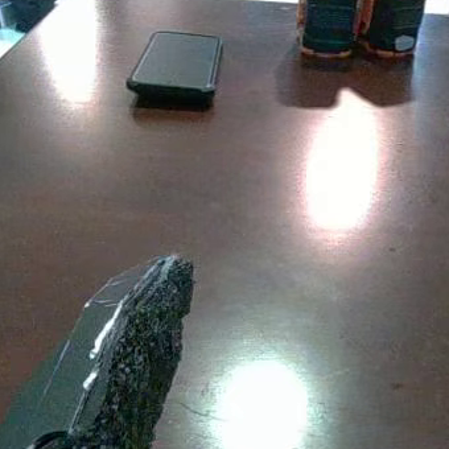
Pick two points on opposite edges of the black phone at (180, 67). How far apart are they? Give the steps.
Physical size ~ 7.2 cm
Endpoints: (138, 63), (217, 71)
Apparent size = sqrt((217 - 138)**2 + (71 - 63)**2) = 79 px
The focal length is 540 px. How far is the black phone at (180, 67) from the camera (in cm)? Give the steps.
Distance from the camera = focal length * physical size / apparent size = 540 * 7.2 / 79 = 49.2 cm
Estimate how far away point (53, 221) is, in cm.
31.6
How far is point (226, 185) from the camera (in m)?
0.363
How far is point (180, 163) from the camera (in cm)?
38.1
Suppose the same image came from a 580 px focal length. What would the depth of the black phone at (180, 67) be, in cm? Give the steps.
Distance from the camera = focal length * physical size / apparent size = 580 * 7.2 / 79 = 52.9 cm
